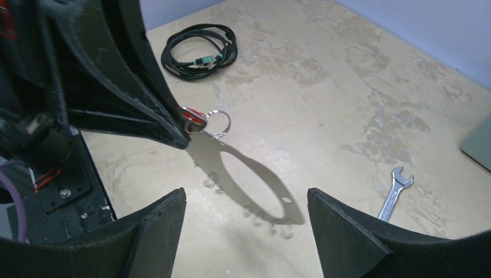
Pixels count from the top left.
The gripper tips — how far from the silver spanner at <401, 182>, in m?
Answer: About 0.344 m
